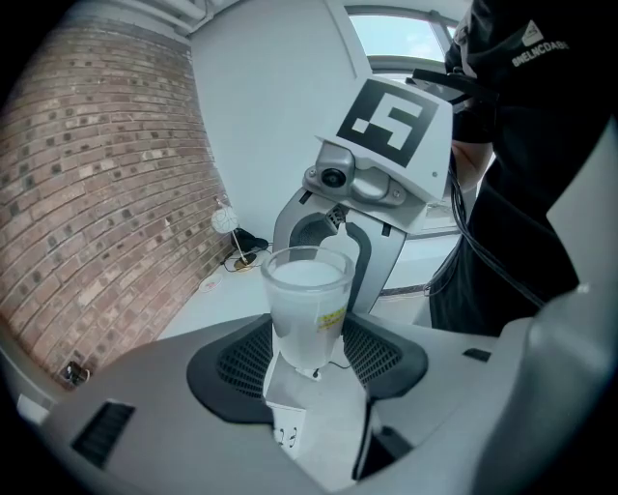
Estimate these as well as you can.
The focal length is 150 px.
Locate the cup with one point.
(307, 304)
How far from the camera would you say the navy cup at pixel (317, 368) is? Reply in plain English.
I don't see the navy cup anywhere in the frame.
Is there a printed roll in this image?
No.
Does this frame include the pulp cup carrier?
No.
